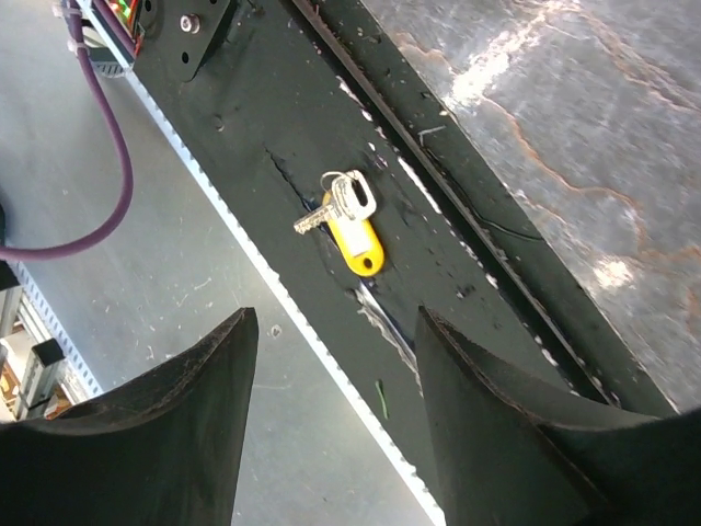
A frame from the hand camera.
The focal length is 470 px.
> Report the depth value at the grey tabletop @ 646,143. Give it in m.
0.164
> Is the surface at 326,353 or is the surface at 549,330 the farther one from the camera?
surface at 326,353
> Please identify which of the surface at 284,462 and the surface at 414,88 is nearest the camera.
surface at 414,88
> Relative to the camera, is the surface at 514,99 farther off than the surface at 297,178? True or false?
False
> Let me know the depth of the surface at 551,310. Give it in m.
0.212
> Please determine how far apart the surface at 414,88 and the grey tabletop @ 646,143 are. Give it in m.
0.101
> Could you tell me how far apart the surface at 326,353 and the surface at 284,462 really are? Give it in m.
0.122
> The surface at 514,99 and the surface at 297,178: distance? Give it in m.
0.118
